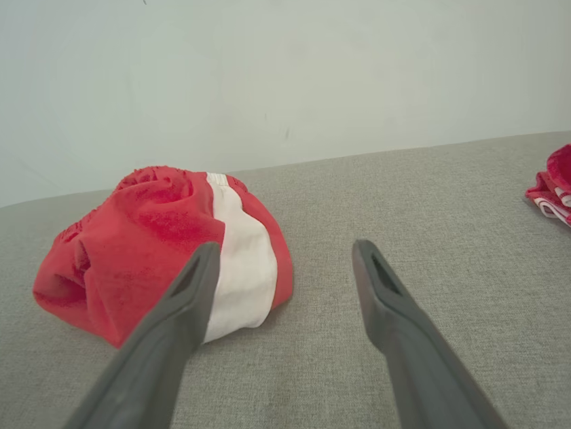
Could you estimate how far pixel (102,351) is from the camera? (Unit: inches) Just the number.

8.6

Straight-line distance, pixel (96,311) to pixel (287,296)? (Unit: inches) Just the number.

4.4

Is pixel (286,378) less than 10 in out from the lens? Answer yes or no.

yes

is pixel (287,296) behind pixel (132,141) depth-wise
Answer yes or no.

no

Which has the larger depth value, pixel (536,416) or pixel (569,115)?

pixel (569,115)

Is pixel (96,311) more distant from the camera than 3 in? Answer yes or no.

yes

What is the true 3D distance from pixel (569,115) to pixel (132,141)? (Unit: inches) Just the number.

30.0

